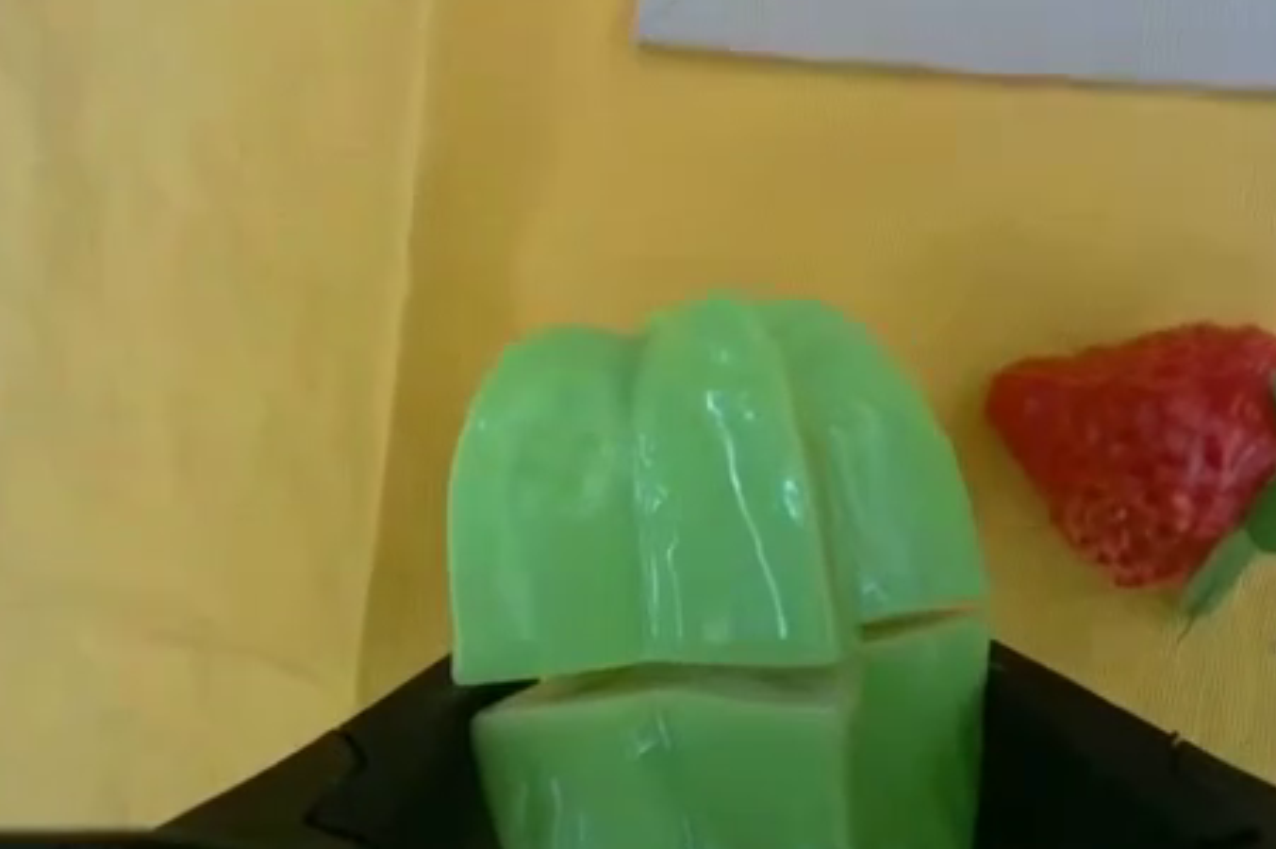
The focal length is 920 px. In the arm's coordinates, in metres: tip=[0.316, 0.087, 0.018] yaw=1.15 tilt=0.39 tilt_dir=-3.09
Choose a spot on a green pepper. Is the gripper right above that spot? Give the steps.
Green pepper: pixel (717, 624)
Where the gripper would land: (732, 661)
Gap right in the picture ≈ 0.002 m
Gap up in the picture ≈ 0.008 m
Picture right, in the arm's axes = (cos(yaw), sin(yaw)) = (cos(1.15), sin(1.15)) = (0.408, 0.913)
Picture up, in the arm's axes = (-sin(yaw), cos(yaw)) = (-0.913, 0.408)
Move = gap right * picture right + gap up * picture up = 0.002 * (0.408, 0.913) + 0.008 * (-0.913, 0.408) = (-0.006, 0.005) m
Target = tip + move = (0.316, 0.087) + (-0.006, 0.005) = (0.310, 0.092) m
Length of the move = sqrt((-0.006)^2 + 0.005^2) = 0.008 m
Lined up (within 0.02 m)? 0.008 < 0.02, so yes
